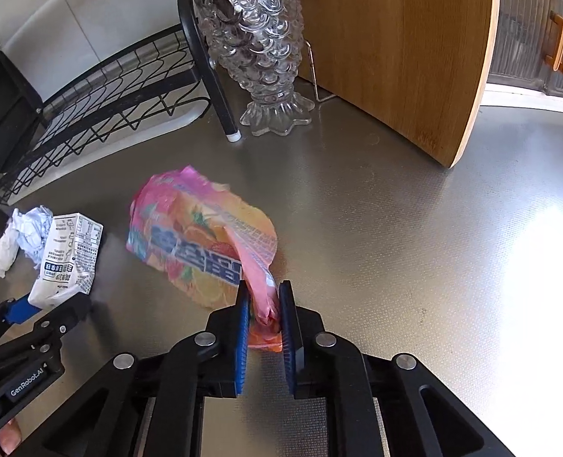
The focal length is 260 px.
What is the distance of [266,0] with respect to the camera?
4.60 inches

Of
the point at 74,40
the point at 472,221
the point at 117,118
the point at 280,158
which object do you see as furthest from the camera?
the point at 74,40

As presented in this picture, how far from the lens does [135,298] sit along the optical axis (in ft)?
0.500

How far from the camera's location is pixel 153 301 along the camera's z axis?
0.491 ft

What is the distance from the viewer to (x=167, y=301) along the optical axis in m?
0.148

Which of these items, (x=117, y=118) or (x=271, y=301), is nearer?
(x=271, y=301)

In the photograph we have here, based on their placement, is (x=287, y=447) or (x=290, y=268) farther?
(x=290, y=268)

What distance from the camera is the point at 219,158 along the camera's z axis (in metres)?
0.206

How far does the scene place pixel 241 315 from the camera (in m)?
0.093

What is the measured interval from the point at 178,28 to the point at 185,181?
1.067ft

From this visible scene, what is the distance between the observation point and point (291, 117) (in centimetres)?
20.5

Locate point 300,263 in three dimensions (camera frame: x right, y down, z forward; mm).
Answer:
(11, 20, 149)

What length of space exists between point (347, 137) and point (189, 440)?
208 millimetres

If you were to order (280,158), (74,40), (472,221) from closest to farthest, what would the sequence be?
1. (472,221)
2. (280,158)
3. (74,40)

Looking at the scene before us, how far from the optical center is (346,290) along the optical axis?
0.447 feet

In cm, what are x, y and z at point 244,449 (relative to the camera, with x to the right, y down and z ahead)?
(-1.6, 11.1, 9.7)

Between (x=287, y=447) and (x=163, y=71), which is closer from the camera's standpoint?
(x=287, y=447)

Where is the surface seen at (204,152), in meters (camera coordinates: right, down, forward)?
(-0.066, -0.065, 0.213)

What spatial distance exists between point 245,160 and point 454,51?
169mm

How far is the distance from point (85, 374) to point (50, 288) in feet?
0.236

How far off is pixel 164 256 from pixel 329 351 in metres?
0.107

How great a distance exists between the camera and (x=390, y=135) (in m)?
0.191

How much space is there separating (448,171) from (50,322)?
0.286 m
